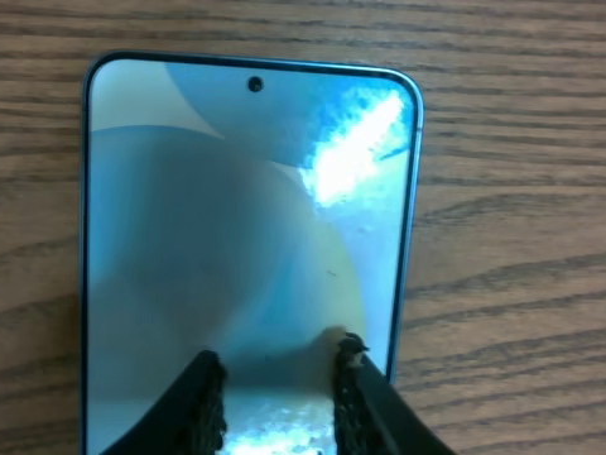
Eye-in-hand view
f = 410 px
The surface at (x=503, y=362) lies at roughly 114 mm from the camera.
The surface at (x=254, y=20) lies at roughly 94 mm from the camera.
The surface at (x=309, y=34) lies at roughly 97 mm from the camera.
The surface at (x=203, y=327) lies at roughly 96 mm from the camera.
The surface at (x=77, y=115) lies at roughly 91 mm from the camera.
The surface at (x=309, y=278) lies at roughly 97 mm from the camera.
